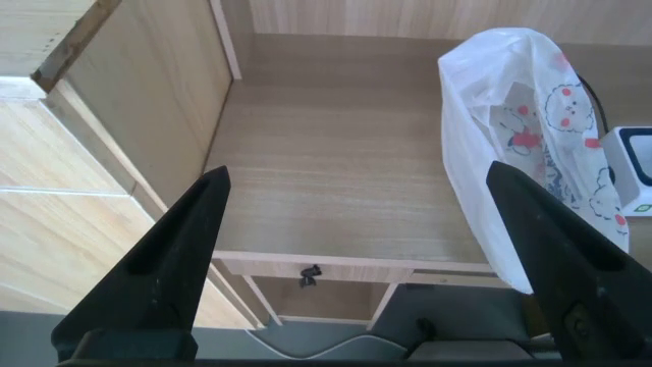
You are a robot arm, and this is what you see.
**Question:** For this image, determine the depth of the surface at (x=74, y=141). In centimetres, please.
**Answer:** 27.8 centimetres

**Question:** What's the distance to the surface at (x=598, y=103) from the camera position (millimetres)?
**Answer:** 550 millimetres

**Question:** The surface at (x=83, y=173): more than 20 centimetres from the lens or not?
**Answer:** yes

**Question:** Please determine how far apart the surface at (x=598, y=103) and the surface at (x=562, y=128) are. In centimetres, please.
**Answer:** 15.5 centimetres

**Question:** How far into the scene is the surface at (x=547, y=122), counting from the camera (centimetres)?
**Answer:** 48.2 centimetres

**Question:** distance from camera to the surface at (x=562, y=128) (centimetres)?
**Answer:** 46.8 centimetres

